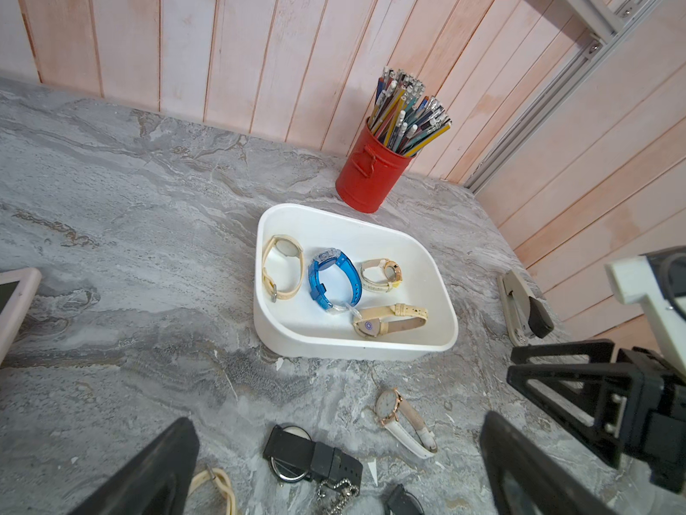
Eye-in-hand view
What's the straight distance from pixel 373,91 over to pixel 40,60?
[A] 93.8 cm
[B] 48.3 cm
[B]
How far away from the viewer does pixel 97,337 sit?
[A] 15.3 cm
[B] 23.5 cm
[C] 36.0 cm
[B]
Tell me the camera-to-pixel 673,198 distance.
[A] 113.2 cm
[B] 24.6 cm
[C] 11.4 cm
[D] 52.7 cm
[D]
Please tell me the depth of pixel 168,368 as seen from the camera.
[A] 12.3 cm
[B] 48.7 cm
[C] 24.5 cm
[C]
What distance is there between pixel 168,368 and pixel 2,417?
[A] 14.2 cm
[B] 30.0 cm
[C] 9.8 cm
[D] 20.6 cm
[C]
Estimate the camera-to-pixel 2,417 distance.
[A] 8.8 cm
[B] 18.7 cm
[B]
